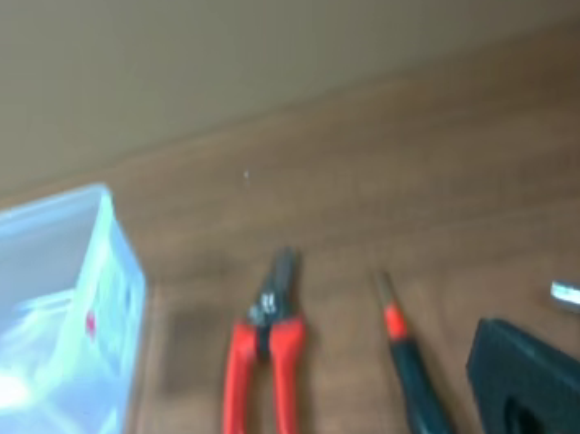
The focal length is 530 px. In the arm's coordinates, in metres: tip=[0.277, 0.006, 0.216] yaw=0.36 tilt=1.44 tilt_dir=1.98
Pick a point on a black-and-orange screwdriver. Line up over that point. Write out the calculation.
Black-and-orange screwdriver: at (425, 411)
Where the gripper would land: below the picture
Gap right in the picture: about 0.040 m
Gap up in the picture: about 0.099 m
Picture right, in the arm's axes = (cos(yaw), sin(yaw)) = (cos(0.36), sin(0.36)) = (0.936, 0.352)
Picture up, in the arm's axes = (-sin(yaw), cos(yaw)) = (-0.352, 0.936)
Move = gap right * picture right + gap up * picture up = 0.040 * (0.936, 0.352) + 0.099 * (-0.352, 0.936) = (0.003, 0.107) m
Target = tip + move = (0.277, 0.006) + (0.003, 0.107) = (0.280, 0.113) m
Distance to move = sqrt(0.003^2 + 0.107^2) = 0.107 m
Lined up before moving (within 0.02 m)? 0.107 >= 0.02, so no
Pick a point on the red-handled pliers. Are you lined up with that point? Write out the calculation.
Red-handled pliers: at (270, 335)
Where the gripper would land: below the picture
Gap right in the picture: about -0.042 m
Gap up in the picture: about 0.174 m
Picture right, in the arm's axes = (cos(yaw), sin(yaw)) = (cos(0.36), sin(0.36)) = (0.936, 0.352)
Picture up, in the arm's axes = (-sin(yaw), cos(yaw)) = (-0.352, 0.936)
Move = gap right * picture right + gap up * picture up = -0.042 * (0.936, 0.352) + 0.174 * (-0.352, 0.936) = (-0.101, 0.148) m
Target = tip + move = (0.277, 0.006) + (-0.101, 0.148) = (0.176, 0.154) m
Distance to move = sqrt((-0.101)^2 + 0.148^2) = 0.179 m
Lined up (within 0.02 m)? 0.179 >= 0.02, so no
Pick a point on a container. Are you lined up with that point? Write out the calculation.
Container: at (30, 273)
Where the gripper would land: below the picture
Gap right in the picture: about -0.245 m
Gap up in the picture: about 0.268 m
Picture right, in the arm's axes = (cos(yaw), sin(yaw)) = (cos(0.36), sin(0.36)) = (0.936, 0.352)
Picture up, in the arm's axes = (-sin(yaw), cos(yaw)) = (-0.352, 0.936)
Move = gap right * picture right + gap up * picture up = -0.245 * (0.936, 0.352) + 0.268 * (-0.352, 0.936) = (-0.324, 0.165) m
Target = tip + move = (0.277, 0.006) + (-0.324, 0.165) = (-0.047, 0.171) m
Distance to move = sqrt((-0.324)^2 + 0.165^2) = 0.364 m
Lined up (within 0.02 m)? 0.364 >= 0.02, so no
